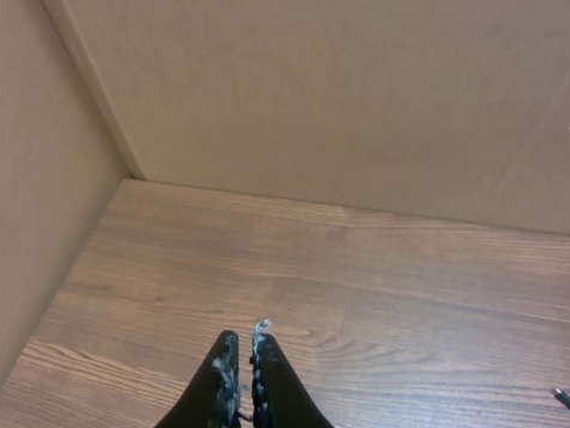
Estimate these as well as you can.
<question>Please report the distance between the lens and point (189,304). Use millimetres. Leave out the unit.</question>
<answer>661</answer>
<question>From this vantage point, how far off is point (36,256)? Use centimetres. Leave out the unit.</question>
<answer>65.2</answer>
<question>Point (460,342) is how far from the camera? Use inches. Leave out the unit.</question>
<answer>23.6</answer>
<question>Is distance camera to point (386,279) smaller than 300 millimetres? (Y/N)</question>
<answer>N</answer>
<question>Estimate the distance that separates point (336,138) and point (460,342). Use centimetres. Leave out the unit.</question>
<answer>36.4</answer>
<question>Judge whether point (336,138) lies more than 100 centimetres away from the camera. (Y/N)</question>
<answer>N</answer>
